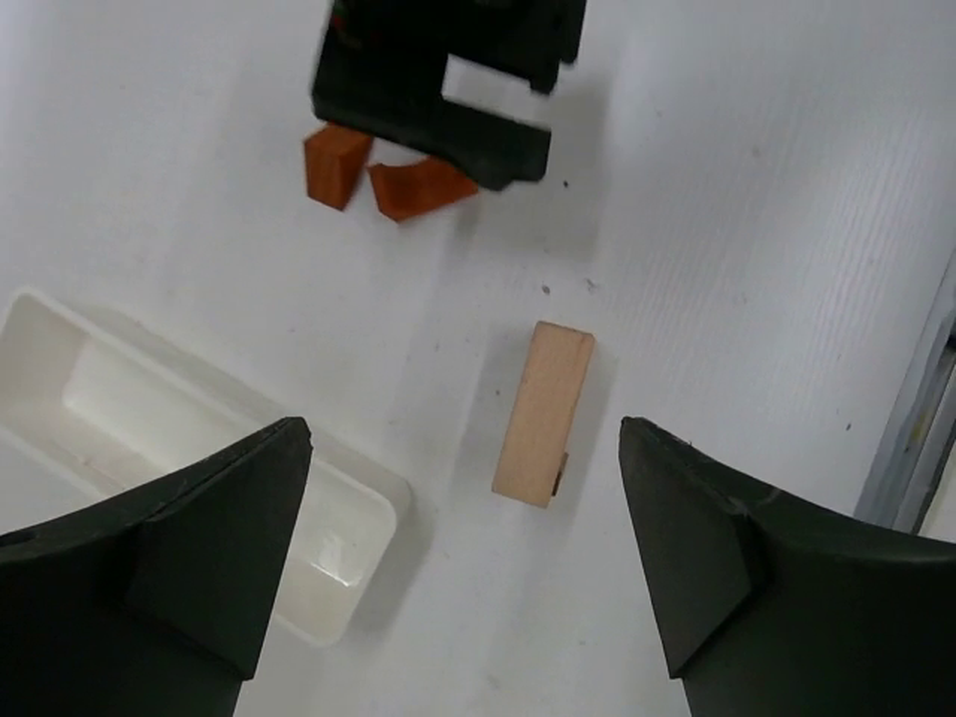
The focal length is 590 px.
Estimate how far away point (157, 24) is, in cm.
41.7
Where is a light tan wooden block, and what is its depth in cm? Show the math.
Pixel: (532, 459)
Endpoints: (522, 499), (566, 328)
Size in the image = sqrt((566 - 522)^2 + (499 - 328)^2) = 177 px
Physical size: about 8.8 cm
Depth = focal length * physical size / size in the image = 590 * 8.8 / 177 = 29.3 cm
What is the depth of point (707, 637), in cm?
9.3
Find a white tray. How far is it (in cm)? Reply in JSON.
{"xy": [105, 402], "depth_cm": 42.6}
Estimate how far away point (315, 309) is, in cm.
39.5
